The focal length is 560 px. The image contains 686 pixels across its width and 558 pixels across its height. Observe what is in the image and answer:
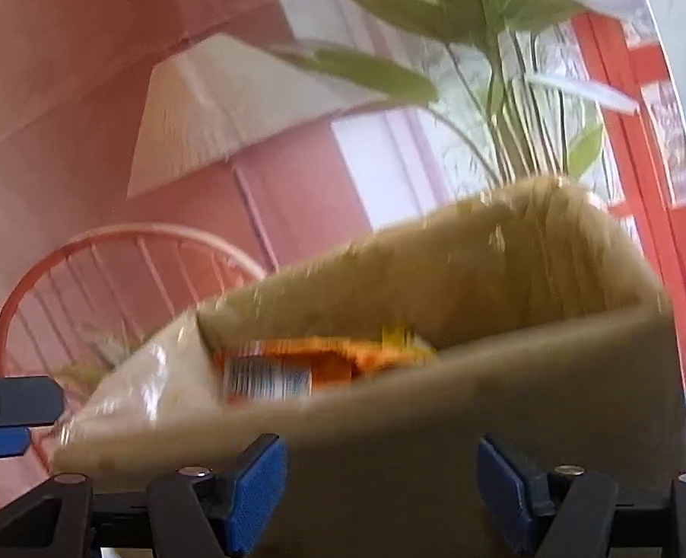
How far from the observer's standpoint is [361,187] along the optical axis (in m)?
0.57

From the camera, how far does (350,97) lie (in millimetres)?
546

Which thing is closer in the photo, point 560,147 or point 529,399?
point 529,399

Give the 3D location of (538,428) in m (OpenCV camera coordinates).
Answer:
(0.068, 0.052, 0.186)

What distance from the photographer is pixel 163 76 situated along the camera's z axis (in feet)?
1.74

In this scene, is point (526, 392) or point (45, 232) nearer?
point (526, 392)

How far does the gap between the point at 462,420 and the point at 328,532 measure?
84mm

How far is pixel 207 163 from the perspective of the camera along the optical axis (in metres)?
0.56

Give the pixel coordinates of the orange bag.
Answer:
(300,367)

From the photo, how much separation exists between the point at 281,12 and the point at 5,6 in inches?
12.41

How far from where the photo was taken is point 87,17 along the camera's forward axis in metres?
0.51

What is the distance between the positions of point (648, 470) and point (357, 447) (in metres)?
0.11

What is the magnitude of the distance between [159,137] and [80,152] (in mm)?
91

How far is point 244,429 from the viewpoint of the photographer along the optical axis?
21.1cm

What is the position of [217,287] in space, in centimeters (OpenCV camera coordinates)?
(-13.4, 0.8, 59.8)

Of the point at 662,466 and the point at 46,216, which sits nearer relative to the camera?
the point at 662,466

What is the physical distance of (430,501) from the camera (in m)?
0.21

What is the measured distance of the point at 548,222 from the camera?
337 mm
